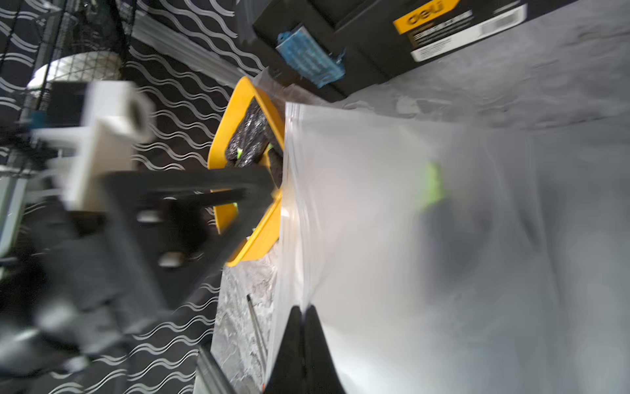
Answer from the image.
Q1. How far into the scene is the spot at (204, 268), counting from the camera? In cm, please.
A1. ~11.3cm

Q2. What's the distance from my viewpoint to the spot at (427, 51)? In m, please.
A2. ~0.231m

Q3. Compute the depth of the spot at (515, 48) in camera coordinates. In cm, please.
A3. ~19.6cm

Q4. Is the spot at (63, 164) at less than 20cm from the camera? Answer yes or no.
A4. Yes

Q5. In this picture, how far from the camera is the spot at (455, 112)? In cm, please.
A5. ~22.3cm

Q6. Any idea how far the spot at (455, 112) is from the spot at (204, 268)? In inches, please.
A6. ~10.2in

